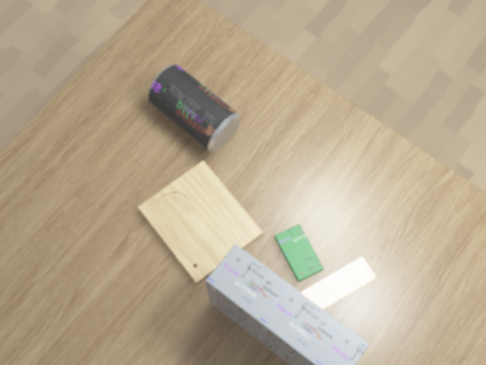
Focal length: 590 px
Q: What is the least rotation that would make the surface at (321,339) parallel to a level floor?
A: 0 deg
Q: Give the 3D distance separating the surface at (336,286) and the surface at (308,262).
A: 4.9 centimeters
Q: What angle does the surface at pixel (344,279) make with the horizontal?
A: 0 deg
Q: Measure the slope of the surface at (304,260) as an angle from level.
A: 0 deg
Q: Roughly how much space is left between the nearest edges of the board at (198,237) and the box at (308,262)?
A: 1.6 centimeters
